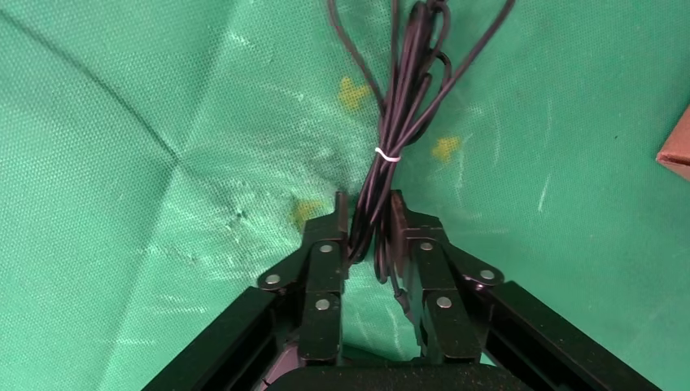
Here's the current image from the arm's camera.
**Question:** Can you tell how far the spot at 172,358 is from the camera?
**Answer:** ~184 millimetres

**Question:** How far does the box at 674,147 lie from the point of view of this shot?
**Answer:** ~199 millimetres

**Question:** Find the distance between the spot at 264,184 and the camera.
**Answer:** ~163 millimetres

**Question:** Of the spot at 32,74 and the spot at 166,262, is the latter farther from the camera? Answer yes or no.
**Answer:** Yes

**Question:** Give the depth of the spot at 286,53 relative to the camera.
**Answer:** ~146 millimetres

